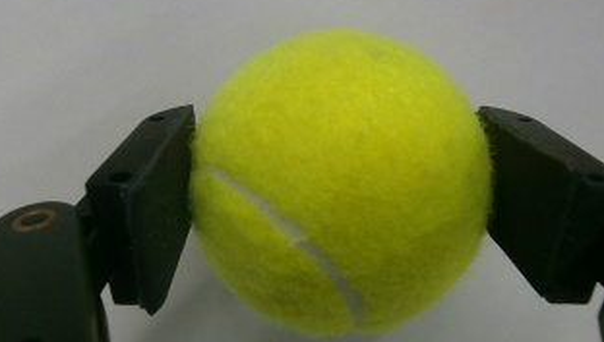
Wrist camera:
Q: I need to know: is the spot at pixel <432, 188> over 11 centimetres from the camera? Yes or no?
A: no
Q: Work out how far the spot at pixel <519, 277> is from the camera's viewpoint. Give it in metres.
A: approx. 0.143 metres
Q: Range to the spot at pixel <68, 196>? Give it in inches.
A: approx. 5.2 inches
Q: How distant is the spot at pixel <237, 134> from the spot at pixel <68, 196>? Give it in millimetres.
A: approx. 76 millimetres
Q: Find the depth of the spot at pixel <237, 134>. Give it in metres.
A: approx. 0.088 metres
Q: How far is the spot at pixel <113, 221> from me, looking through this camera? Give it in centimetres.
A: approx. 7.6 centimetres
